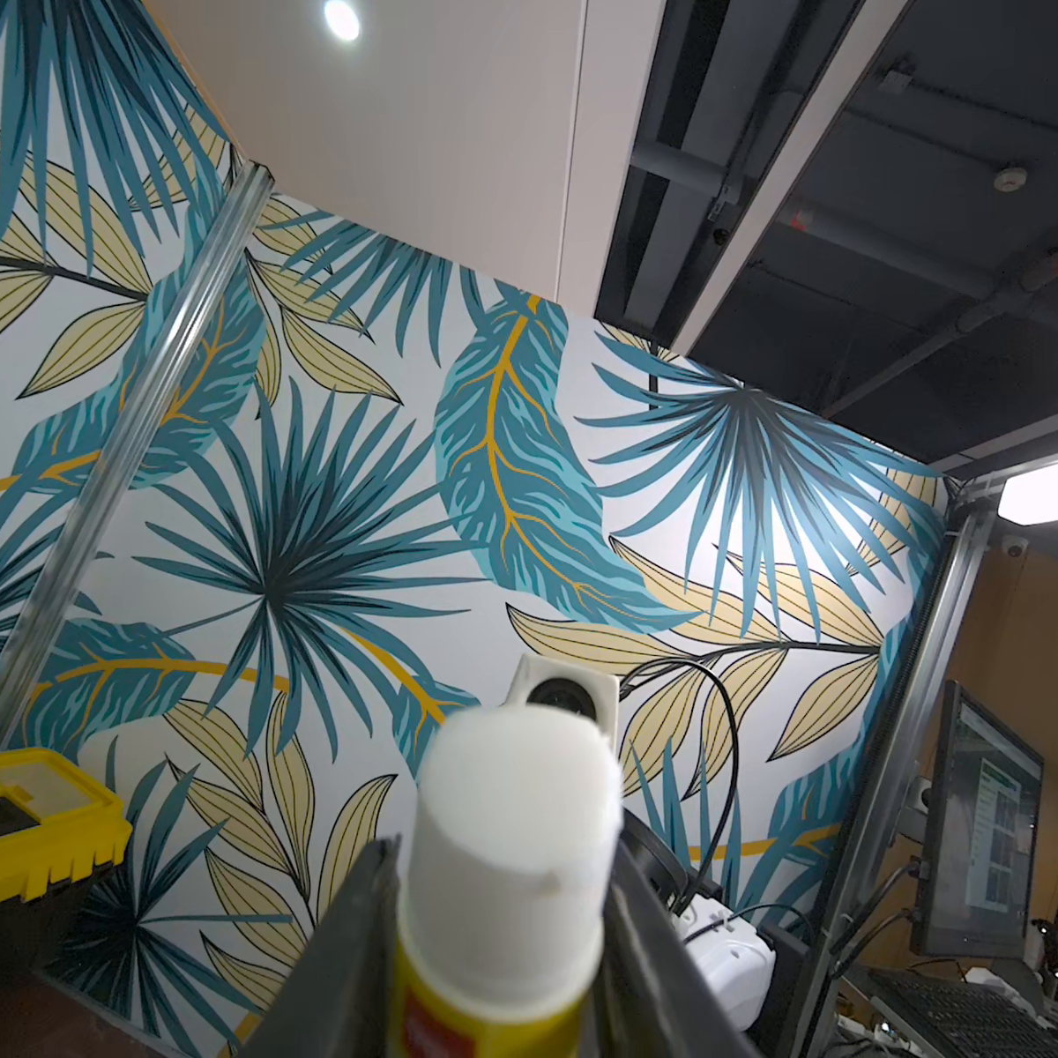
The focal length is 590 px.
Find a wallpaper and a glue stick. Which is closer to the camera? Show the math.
Wallpaper: pixel (442, 482), depth ≈ 76.8 cm
Glue stick: pixel (518, 787), depth ≈ 6.5 cm
Comparison: 6.5 < 76.8
Closer: glue stick
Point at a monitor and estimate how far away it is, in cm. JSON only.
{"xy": [988, 769], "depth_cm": 61.7}
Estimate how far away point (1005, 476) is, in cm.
65.3
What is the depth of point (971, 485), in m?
0.71
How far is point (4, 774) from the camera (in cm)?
64.8
